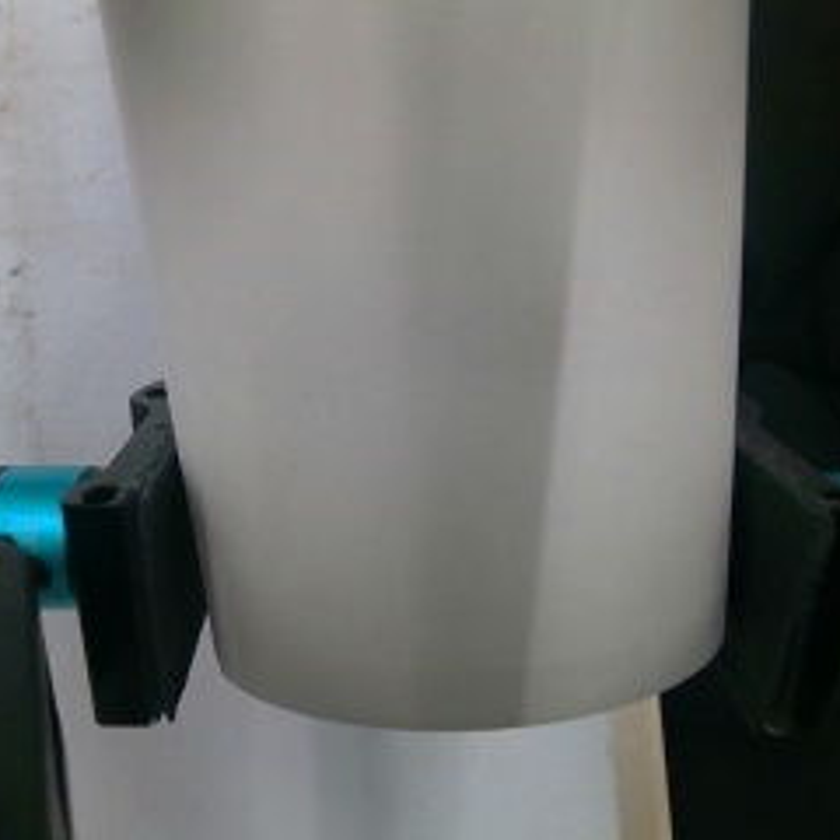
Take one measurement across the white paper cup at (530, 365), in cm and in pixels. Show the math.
Actual size ≈ 5.8 cm
Endpoints: (166, 365), (736, 365)
Size in pixels = 736 − 166 = 570 px
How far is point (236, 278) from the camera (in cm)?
6.8
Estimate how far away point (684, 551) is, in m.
0.075
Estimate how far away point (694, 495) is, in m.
0.075
